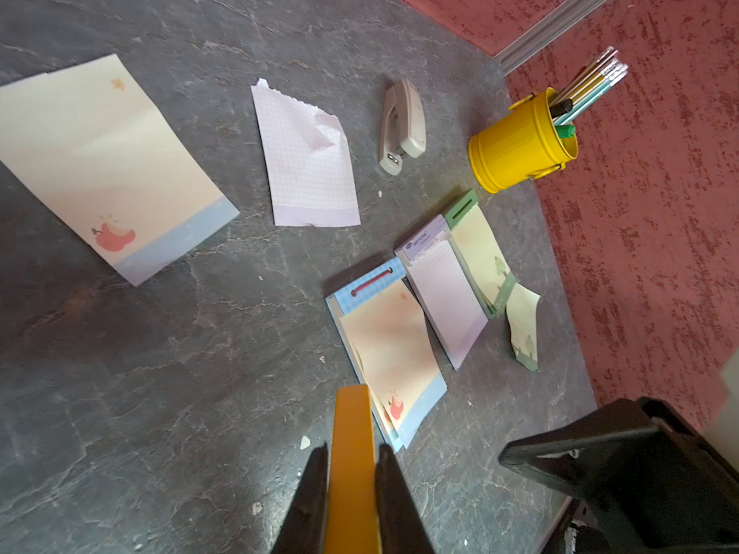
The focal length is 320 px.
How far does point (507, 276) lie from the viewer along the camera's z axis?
47.3 cm

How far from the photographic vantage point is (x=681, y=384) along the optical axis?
59.8cm

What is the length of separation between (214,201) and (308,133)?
0.385ft

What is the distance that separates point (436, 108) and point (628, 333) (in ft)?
1.766

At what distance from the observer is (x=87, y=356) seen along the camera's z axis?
0.553ft

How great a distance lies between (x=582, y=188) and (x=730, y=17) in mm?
276

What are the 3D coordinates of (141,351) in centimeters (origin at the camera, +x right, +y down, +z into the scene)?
(-13.7, 4.2, 18.6)

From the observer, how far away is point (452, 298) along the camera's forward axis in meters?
0.393

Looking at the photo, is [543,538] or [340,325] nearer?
[340,325]

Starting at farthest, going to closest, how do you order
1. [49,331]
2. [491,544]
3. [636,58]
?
[636,58] → [491,544] → [49,331]

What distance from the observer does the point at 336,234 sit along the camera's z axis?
0.999 ft

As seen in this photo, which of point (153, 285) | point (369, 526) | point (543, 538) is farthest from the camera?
point (543, 538)

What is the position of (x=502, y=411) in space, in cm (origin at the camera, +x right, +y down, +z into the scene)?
(16.9, 16.1, 42.4)

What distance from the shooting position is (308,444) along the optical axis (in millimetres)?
242

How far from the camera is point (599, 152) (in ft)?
2.115

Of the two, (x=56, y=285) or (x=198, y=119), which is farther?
(x=198, y=119)

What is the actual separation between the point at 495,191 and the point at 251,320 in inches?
17.30

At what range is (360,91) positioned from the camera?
0.372 m

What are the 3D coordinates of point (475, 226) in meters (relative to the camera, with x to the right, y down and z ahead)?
(0.141, -0.064, 0.448)

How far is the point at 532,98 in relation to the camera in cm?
45.7

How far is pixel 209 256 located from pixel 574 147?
50.0cm

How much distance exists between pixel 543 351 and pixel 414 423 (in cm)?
33.2

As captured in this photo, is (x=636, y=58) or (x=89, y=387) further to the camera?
(x=636, y=58)
